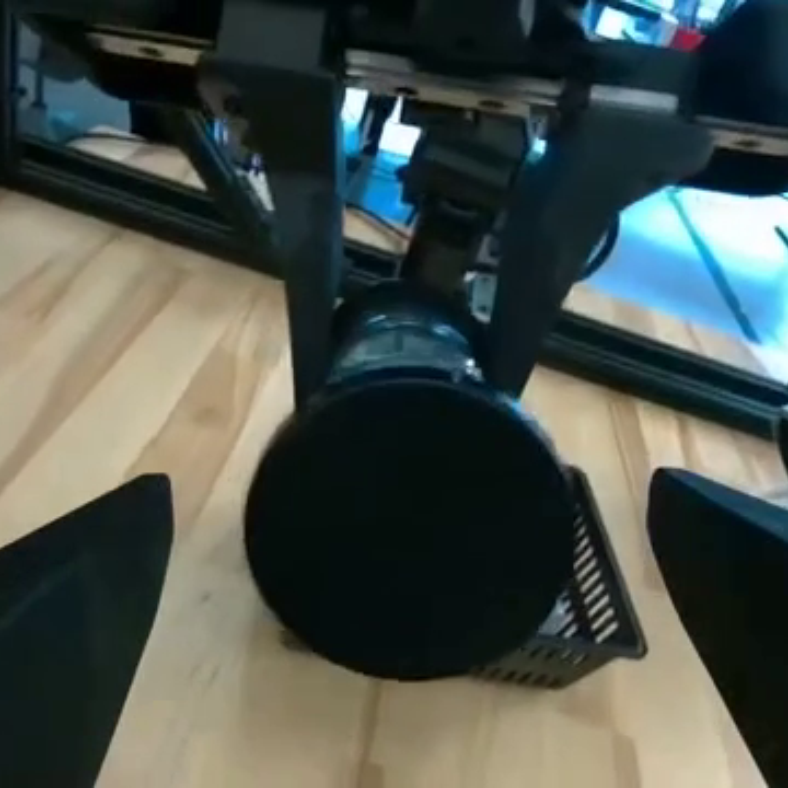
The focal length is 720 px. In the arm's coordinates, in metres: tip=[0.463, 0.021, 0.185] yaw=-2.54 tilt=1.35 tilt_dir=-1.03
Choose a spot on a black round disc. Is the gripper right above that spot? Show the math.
Black round disc: pixel (410, 511)
Going straight down, the gripper lands at: (428, 509)
Offset right in the image ≈ -0.005 m
Offset up in the image ≈ -0.010 m
Image right, in the arm's axes = (cos(yaw), sin(yaw)) = (cos(-2.54), sin(-2.54)) = (-0.824, -0.566)
Image up, in the arm's axes = (-sin(yaw), cos(yaw)) = (0.566, -0.824)
Move = offset right * image right + offset up * image up = -0.005 * (-0.824, -0.566) + (-0.010) * (0.566, -0.824) = (-0.002, 0.011) m
New position = tip + move = (0.463, 0.021) + (-0.002, 0.011) = (0.461, 0.032) m
Length of the move = sqrt((-0.002)^2 + 0.011^2) = 0.011 m
Lined up (within 0.02 m)? 0.011 < 0.02, so yes
